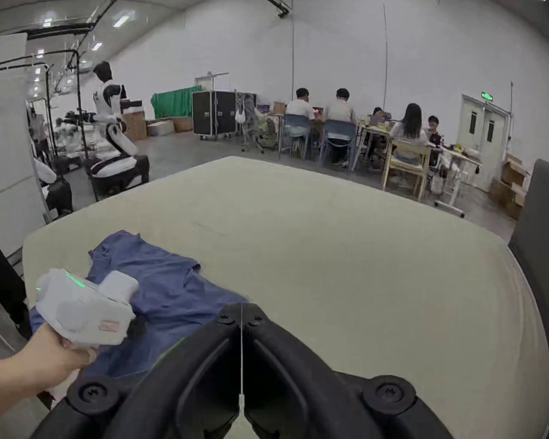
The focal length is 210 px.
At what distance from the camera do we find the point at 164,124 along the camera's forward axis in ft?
19.730

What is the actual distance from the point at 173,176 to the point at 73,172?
12.719ft

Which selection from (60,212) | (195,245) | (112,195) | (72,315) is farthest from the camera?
(112,195)

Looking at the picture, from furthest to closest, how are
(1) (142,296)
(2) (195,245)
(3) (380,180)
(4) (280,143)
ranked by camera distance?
1. (4) (280,143)
2. (3) (380,180)
3. (2) (195,245)
4. (1) (142,296)

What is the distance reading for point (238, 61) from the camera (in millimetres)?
5616

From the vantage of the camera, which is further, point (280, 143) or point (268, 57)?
point (268, 57)

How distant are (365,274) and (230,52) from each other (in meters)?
7.698

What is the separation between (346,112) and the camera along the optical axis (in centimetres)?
266.1

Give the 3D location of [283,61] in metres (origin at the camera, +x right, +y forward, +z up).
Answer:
(0.420, 5.071, 4.497)

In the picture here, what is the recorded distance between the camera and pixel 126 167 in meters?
1.918

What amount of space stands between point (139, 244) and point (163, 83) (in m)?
9.769

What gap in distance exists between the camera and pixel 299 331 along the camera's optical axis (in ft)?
1.266

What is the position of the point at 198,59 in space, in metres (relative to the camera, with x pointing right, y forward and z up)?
(-2.571, 6.127, 5.946)

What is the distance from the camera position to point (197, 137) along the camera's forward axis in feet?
18.384

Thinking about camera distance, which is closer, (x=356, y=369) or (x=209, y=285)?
(x=356, y=369)

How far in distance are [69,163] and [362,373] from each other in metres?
4.818

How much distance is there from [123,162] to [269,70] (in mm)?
5358

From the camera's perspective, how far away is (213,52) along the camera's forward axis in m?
5.765

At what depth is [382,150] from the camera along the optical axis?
377.1 cm

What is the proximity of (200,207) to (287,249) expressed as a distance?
399mm

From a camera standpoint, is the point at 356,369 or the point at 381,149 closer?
the point at 356,369

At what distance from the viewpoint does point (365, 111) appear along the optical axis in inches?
187.36

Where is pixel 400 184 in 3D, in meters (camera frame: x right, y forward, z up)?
(1.988, 2.999, 0.529)
